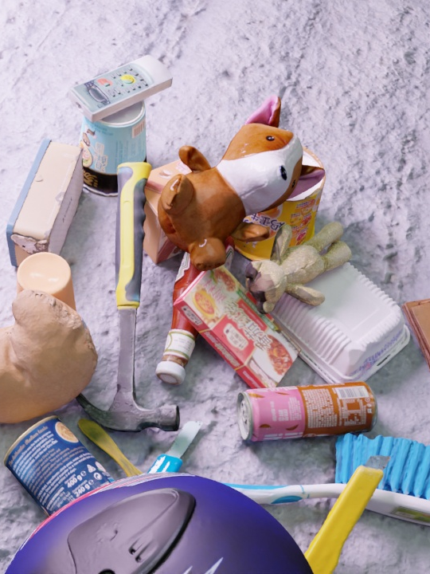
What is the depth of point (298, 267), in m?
0.83
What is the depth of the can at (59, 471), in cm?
75.0
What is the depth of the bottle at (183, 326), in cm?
89.2
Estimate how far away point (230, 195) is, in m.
0.77
